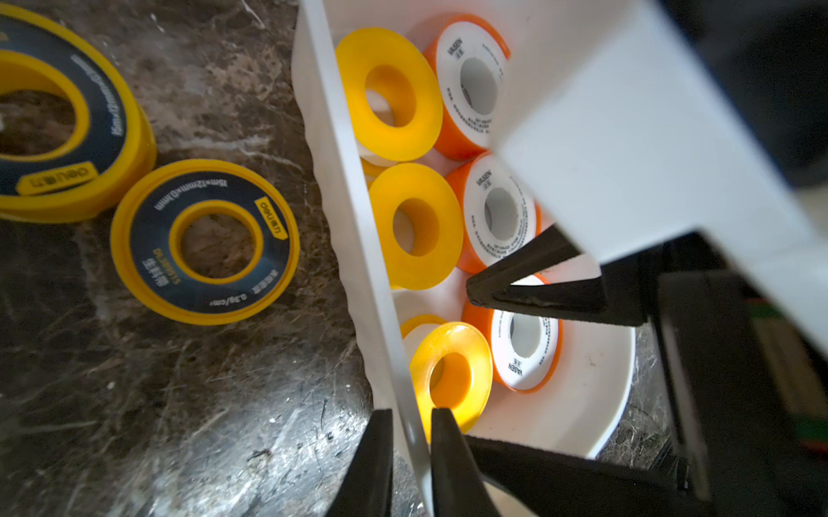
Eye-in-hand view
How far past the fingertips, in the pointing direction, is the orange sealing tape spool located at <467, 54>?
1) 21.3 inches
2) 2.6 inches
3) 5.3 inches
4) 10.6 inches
3
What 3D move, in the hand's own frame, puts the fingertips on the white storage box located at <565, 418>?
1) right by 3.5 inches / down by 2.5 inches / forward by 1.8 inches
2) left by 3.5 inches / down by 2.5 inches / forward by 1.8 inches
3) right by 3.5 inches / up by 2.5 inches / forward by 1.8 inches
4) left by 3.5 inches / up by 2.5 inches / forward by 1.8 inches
1
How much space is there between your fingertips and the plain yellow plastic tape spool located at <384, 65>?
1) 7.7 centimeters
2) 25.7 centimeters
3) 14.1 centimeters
3
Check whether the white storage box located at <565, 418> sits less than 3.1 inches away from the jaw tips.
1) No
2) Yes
1
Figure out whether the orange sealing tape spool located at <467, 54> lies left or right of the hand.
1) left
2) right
2
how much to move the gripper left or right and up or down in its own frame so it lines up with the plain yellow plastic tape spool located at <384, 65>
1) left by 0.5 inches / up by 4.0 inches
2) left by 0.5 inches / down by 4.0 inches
1
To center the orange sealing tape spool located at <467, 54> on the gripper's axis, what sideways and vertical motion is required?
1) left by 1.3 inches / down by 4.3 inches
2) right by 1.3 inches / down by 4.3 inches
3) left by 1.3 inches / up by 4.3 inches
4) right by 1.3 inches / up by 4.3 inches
4
